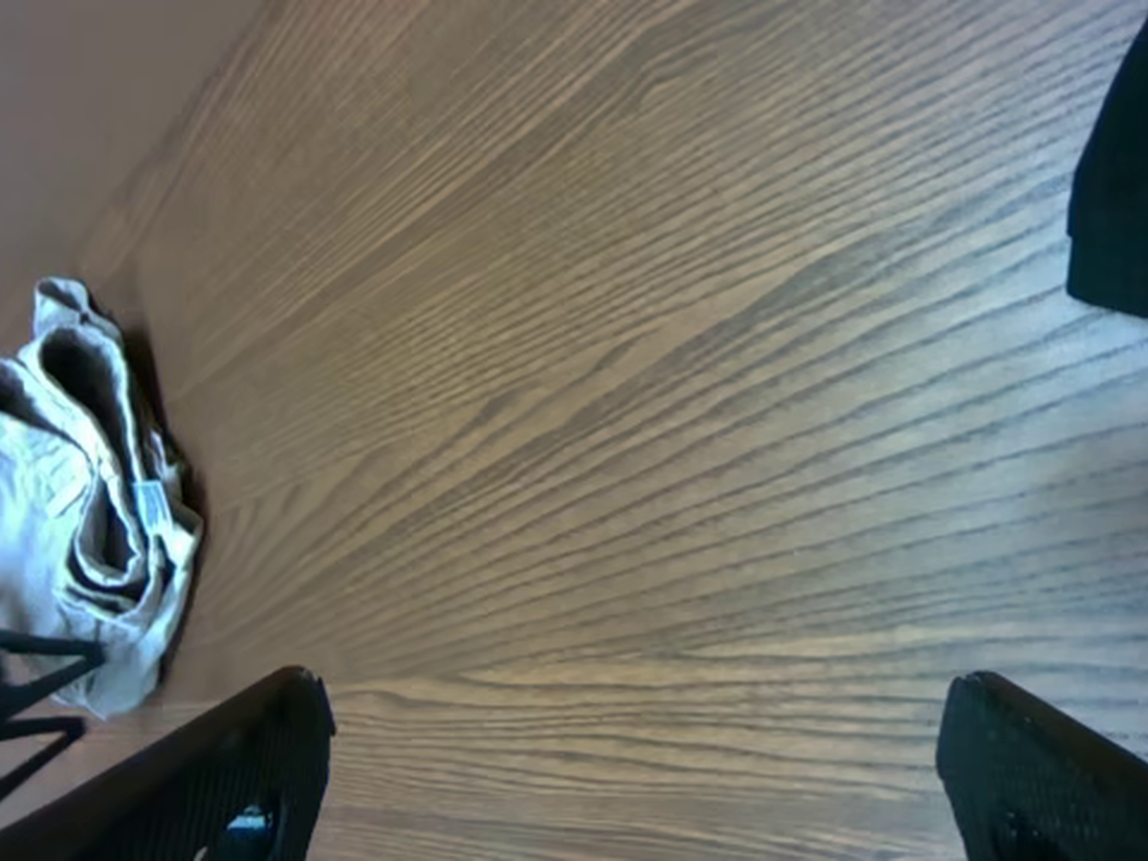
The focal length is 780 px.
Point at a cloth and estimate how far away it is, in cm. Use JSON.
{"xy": [58, 465], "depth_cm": 56.3}
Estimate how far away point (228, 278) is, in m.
0.478
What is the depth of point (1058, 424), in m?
0.212
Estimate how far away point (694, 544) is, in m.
0.289
